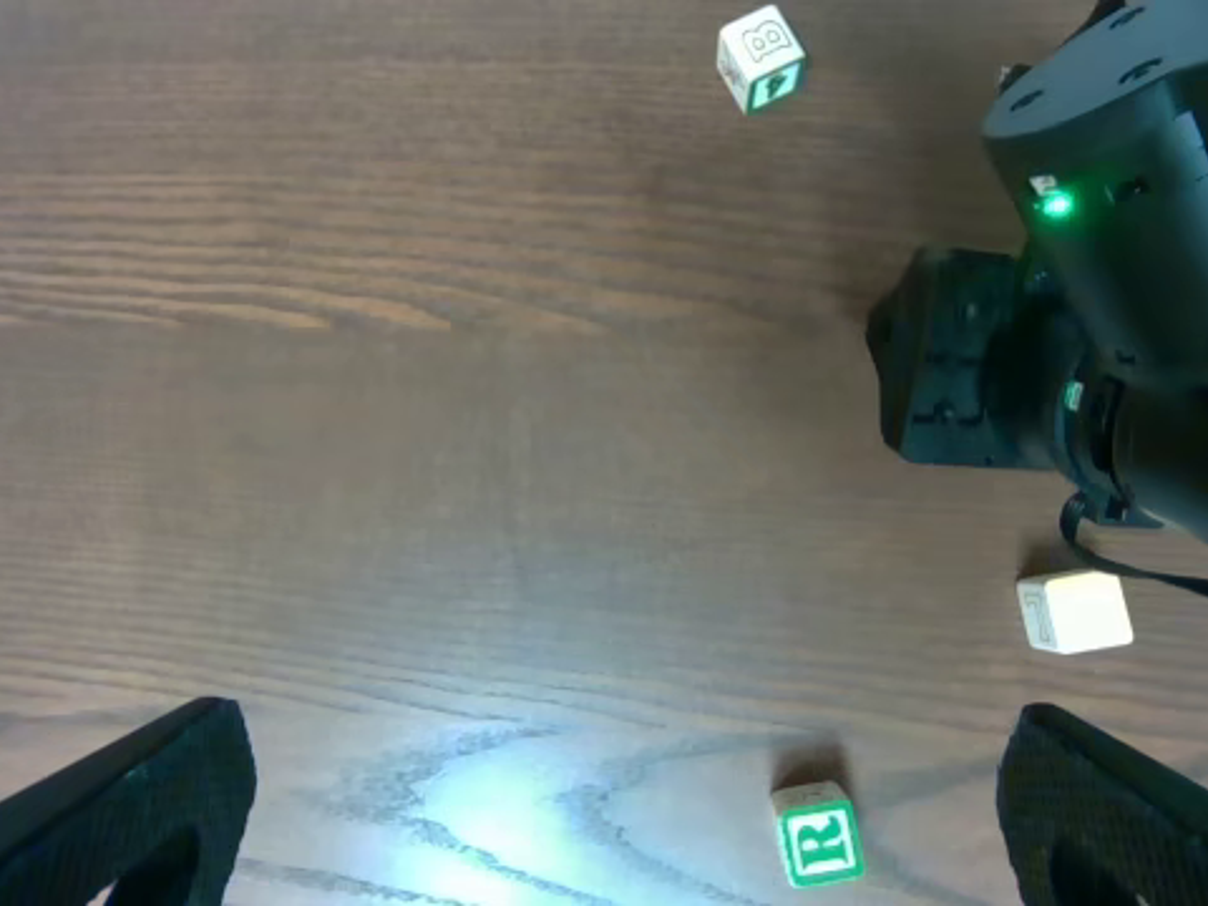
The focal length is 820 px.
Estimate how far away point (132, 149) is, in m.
0.418
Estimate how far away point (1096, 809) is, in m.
0.077
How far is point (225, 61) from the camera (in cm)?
42.3
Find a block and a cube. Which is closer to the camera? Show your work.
Block: at (1073, 602), depth ≈ 32.8 cm
Cube: at (758, 49), depth ≈ 37.2 cm
Comparison: 32.8 < 37.2
Closer: block
